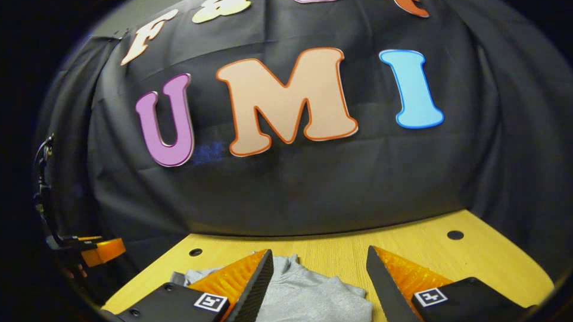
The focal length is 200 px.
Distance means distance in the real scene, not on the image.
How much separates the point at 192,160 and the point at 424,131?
0.69 meters

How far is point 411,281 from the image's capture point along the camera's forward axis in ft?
0.21

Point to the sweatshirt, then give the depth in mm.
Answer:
(311,305), 253 mm

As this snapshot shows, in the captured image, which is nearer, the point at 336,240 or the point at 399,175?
the point at 399,175

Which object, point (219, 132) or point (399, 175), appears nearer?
point (399, 175)

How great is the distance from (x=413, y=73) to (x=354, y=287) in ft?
2.17

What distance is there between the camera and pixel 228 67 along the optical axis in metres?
0.49

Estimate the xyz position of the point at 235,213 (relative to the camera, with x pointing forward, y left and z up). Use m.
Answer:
(0.571, 0.166, -0.183)

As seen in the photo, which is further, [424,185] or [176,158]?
[176,158]

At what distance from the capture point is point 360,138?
48.1 cm

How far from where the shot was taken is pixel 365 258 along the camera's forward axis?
0.41 m

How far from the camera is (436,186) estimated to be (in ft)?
1.43

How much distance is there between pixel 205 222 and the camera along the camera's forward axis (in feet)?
1.95

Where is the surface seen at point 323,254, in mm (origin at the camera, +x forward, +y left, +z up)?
(468, -96, -296)

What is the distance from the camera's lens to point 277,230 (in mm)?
559

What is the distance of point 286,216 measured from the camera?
54.4 cm

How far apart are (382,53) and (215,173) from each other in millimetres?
648

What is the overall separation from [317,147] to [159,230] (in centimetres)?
72.8
